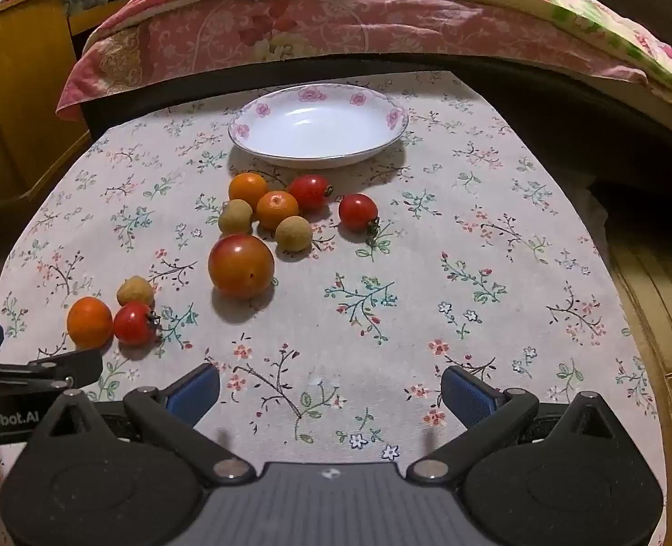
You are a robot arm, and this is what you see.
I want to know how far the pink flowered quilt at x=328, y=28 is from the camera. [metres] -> 0.380 metres
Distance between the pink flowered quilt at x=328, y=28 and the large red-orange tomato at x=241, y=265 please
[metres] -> 0.382 metres
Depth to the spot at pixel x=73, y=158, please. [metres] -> 0.732 metres
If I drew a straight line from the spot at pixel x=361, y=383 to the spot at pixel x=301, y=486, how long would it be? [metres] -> 0.140 metres
